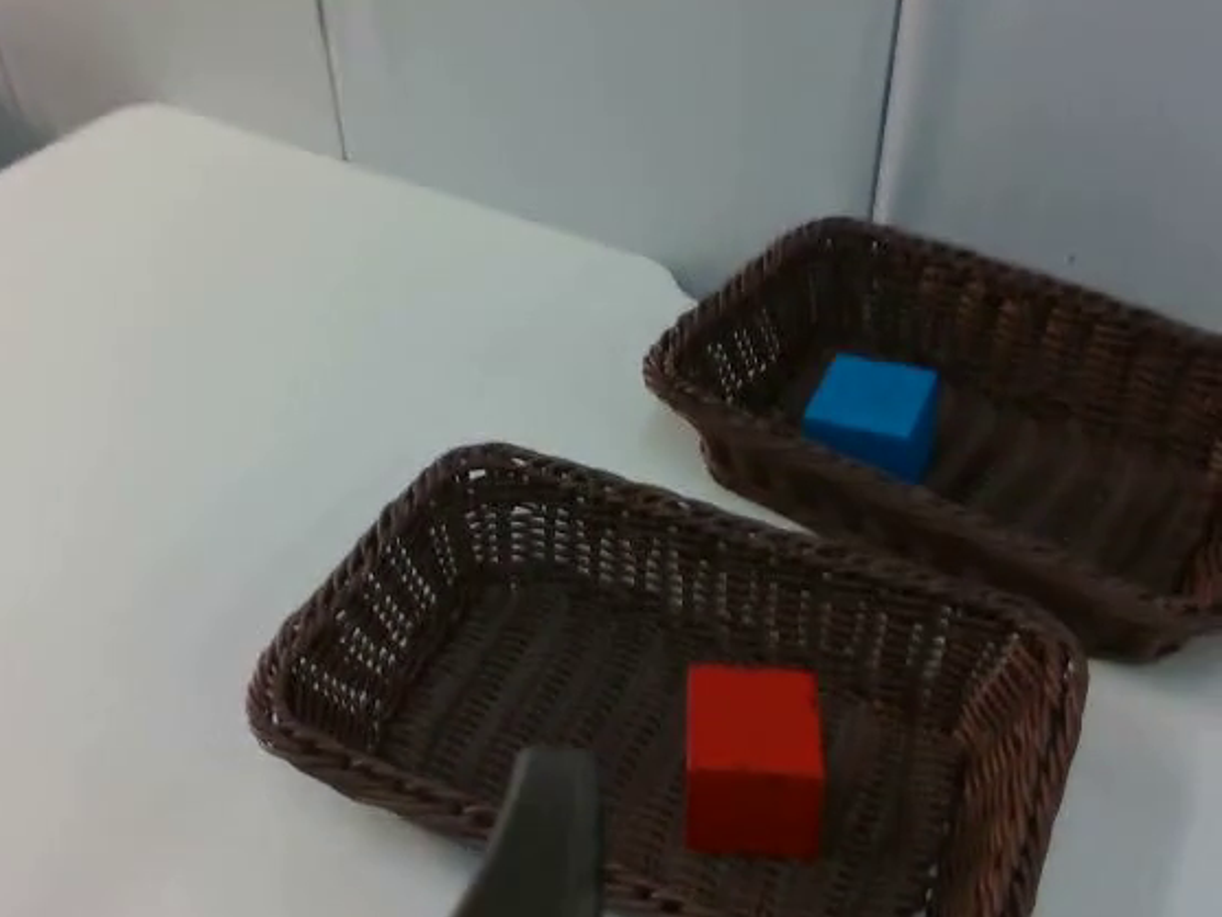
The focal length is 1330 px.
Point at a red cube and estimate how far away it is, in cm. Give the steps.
Position in the image: (755, 755)
Edges: (755, 668), (755, 856)
Size in pixels = 856 - 668 = 188 px
Physical size ≈ 7.0 cm
Depth = focal length × physical size / size in pixels = 1330 × 7.0 / 188 = 49.5 cm
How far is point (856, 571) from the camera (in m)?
0.551
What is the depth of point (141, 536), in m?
0.682
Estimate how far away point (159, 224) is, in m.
0.918
